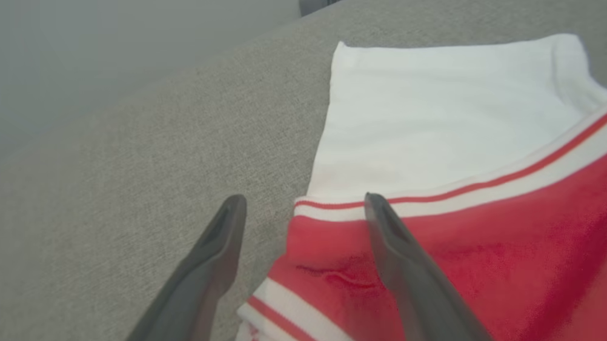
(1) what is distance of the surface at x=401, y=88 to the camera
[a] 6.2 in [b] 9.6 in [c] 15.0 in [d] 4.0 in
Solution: [a] 6.2 in
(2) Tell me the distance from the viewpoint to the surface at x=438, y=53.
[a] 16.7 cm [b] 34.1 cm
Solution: [a] 16.7 cm
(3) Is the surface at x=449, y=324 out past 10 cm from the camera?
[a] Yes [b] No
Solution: [b] No
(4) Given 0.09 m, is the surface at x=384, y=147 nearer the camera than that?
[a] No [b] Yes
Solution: [a] No
